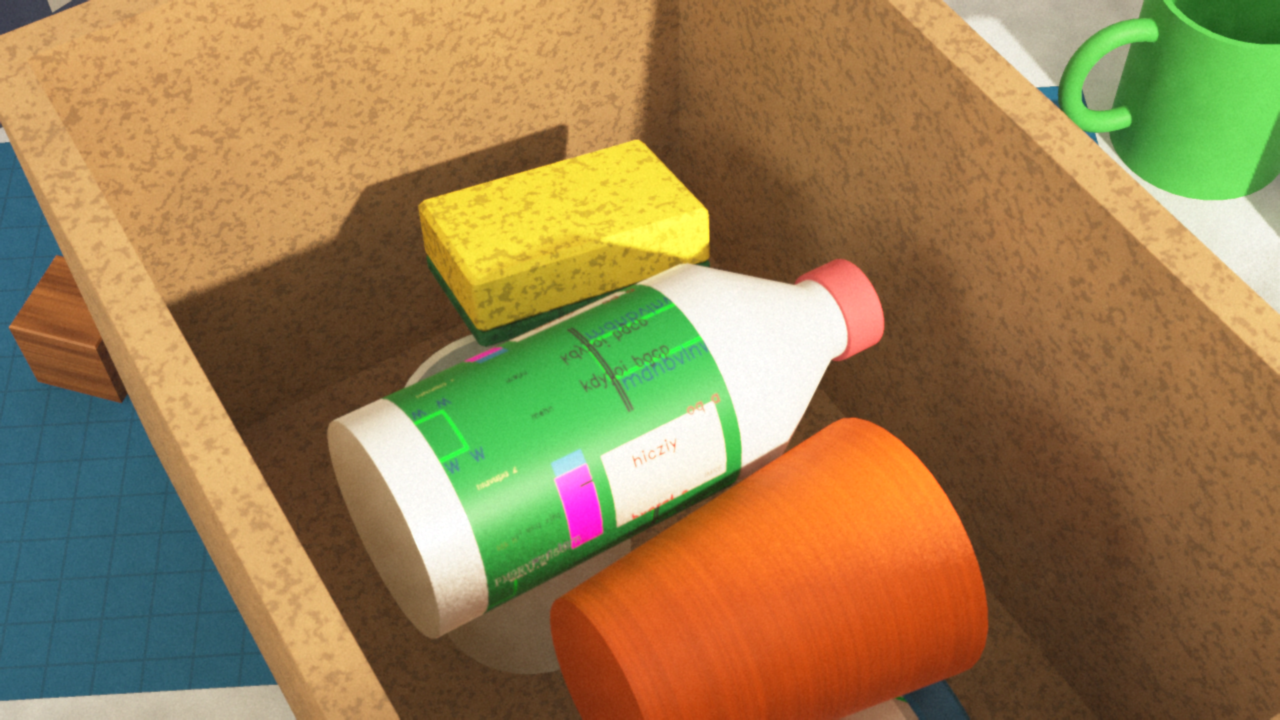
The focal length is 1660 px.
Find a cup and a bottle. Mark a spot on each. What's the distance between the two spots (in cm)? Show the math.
Cup: at (783, 595), depth ≈ 45.0 cm
Bottle: at (588, 430), depth ≈ 46.0 cm
Gap in the image plane ≈ 6.9 cm
Depth gap = 46.0 − 45.0 = 1.0 cm
Total distance = √(gap in the image plane² + depth gap²) = √(6.9² + 1.0²) = 7.0 cm
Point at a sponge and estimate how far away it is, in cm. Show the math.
Position in the image: (560, 238)
Edge pixels: (436, 279), (700, 203)
Apparent size = √((700 − 436)² + (279 − 203)²) = 275 px
Real size ≈ 9.6 cm
Depth = focal length × real size ÷ apparent size = 1660 × 9.6 ÷ 275 = 57.9 cm
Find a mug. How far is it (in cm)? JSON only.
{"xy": [1190, 95], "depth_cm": 70.4}
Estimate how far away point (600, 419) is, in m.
0.461
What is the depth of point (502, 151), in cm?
64.5
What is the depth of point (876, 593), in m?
0.456
